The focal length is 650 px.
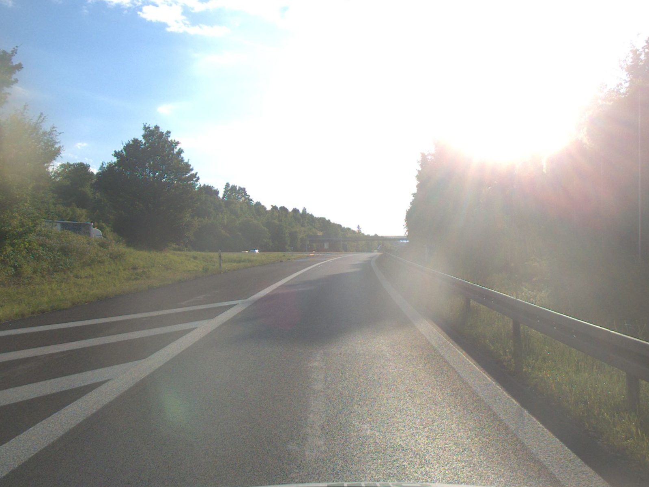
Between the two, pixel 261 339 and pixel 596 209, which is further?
pixel 596 209

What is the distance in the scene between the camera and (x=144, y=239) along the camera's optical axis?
4199 centimetres

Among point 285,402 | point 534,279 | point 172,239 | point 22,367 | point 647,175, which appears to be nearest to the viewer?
point 285,402

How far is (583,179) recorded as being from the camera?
22.3m

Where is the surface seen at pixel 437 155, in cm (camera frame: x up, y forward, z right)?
(737, 5710, 986)

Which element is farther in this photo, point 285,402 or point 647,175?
point 647,175

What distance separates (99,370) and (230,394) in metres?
1.93

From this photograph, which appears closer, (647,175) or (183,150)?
(647,175)

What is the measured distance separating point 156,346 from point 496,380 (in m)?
4.68

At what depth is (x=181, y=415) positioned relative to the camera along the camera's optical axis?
5.67m

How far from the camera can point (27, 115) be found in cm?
2524

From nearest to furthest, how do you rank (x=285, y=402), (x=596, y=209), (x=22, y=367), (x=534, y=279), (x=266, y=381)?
(x=285, y=402) → (x=266, y=381) → (x=22, y=367) → (x=534, y=279) → (x=596, y=209)

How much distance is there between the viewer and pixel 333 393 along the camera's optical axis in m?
6.56

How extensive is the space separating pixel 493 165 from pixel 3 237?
46.6 m

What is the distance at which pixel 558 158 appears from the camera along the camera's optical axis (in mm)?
26877

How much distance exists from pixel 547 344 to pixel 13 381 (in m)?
6.85

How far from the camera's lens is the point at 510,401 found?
6385 mm

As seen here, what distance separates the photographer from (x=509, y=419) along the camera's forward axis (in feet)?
18.8

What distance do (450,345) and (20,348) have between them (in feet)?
19.9

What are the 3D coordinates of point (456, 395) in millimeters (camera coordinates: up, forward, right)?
(-1432, 6458, 1313)

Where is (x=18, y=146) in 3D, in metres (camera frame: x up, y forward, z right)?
(3.33, 23.99, -11.05)

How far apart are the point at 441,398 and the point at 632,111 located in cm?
1307

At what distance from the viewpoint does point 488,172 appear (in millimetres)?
56181
